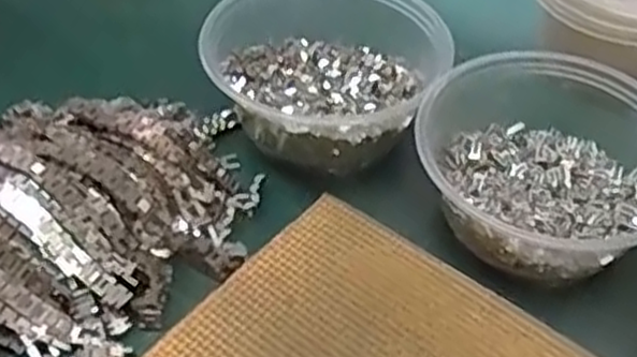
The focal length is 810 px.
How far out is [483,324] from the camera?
1.251 feet

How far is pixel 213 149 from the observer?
45.9 centimetres

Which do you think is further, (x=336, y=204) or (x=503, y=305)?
(x=336, y=204)

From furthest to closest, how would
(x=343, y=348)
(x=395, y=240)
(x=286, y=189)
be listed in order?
(x=286, y=189), (x=395, y=240), (x=343, y=348)

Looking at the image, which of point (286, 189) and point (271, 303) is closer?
point (271, 303)

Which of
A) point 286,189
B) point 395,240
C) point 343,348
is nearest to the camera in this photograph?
point 343,348

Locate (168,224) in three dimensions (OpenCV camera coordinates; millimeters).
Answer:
(-74, 23, 406)

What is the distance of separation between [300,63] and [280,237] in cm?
13.0

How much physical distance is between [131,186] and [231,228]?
5.8cm

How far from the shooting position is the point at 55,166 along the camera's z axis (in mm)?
386

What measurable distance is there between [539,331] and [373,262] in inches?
3.41

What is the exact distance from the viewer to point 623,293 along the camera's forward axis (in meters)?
0.409

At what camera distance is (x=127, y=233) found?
1.283ft

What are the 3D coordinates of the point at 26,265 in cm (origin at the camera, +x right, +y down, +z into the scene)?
(-13.1, 3.9, 37.2)

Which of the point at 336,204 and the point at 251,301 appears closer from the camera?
the point at 251,301

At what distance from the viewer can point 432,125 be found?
1.382ft

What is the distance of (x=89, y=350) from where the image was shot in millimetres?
368

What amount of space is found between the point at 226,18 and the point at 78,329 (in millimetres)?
189

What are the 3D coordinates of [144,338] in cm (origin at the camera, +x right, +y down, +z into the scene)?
(-8.1, 7.4, 38.3)

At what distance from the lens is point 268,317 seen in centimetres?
38.3

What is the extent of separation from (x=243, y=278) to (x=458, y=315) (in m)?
0.105

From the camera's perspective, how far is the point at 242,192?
0.442 metres

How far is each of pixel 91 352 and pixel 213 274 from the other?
0.221 feet
